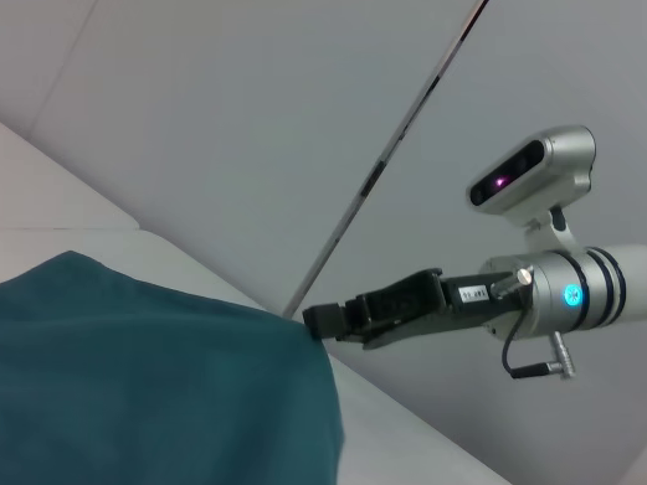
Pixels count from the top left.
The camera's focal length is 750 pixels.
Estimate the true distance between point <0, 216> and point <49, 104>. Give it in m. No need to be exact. 0.30
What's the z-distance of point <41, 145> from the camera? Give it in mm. 894
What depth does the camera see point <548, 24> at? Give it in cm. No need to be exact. 74
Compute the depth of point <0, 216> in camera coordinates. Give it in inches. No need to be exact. 25
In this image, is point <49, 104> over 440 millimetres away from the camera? yes
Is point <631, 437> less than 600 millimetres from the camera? no
